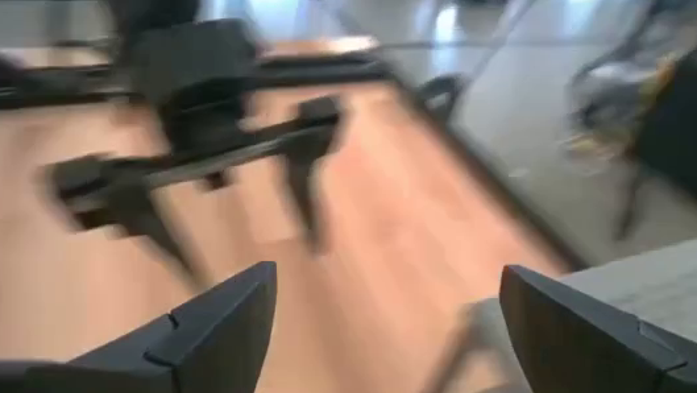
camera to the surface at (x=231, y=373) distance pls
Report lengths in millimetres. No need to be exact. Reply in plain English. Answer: The depth at the surface at (x=231, y=373) is 77 mm.
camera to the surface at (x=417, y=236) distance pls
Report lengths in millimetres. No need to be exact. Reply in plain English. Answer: The depth at the surface at (x=417, y=236) is 462 mm.
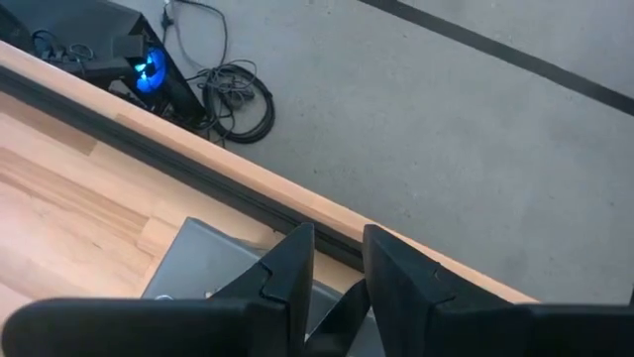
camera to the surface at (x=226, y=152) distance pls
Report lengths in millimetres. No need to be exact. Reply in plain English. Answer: The depth at the surface at (x=226, y=152) is 278 mm.
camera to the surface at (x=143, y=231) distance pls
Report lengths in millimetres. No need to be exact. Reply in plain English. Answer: The depth at the surface at (x=143, y=231) is 262 mm.
